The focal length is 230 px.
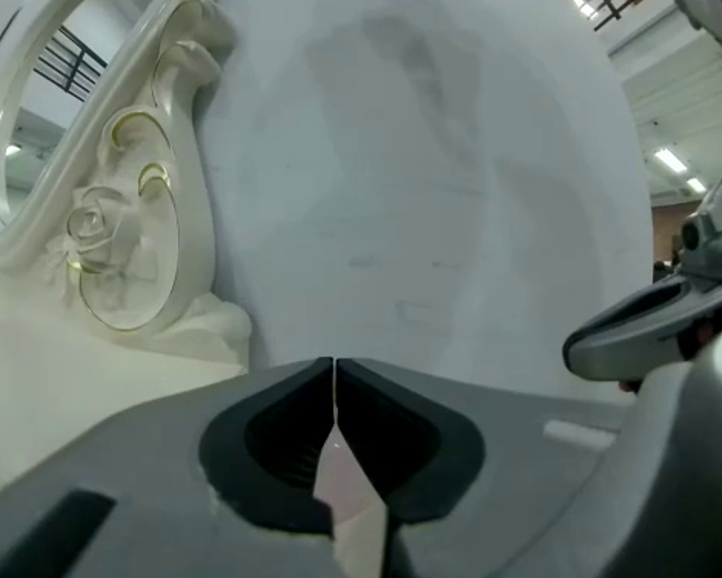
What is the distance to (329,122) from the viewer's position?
0.169m

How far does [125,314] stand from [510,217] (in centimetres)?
35.7

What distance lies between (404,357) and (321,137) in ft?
0.694

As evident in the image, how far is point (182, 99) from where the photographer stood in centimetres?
12.1

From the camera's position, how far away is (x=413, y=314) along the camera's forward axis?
8.27 inches

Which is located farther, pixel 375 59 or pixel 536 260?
pixel 536 260

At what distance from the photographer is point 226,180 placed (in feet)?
0.536

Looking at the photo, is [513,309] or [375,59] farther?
[513,309]

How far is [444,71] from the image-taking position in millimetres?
174

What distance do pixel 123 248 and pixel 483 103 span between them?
14.23 inches

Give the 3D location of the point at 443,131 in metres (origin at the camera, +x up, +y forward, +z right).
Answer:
(0.147, 0.186, 0.083)

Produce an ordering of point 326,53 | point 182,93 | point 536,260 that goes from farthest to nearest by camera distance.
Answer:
point 536,260, point 326,53, point 182,93

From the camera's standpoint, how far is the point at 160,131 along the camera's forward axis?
0.361ft

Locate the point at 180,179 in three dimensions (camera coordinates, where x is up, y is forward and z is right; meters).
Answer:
(0.075, 0.125, -0.130)

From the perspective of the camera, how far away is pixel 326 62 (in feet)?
0.511

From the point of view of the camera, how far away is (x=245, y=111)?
153mm

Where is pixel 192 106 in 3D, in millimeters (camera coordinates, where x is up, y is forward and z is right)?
(167, 142, -157)

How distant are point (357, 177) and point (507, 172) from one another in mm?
160

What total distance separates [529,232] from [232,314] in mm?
295

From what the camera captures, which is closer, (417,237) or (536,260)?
(417,237)

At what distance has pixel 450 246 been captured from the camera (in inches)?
8.06

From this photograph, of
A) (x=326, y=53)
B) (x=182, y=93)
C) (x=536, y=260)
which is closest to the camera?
(x=182, y=93)

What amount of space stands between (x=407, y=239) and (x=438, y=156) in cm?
8.5
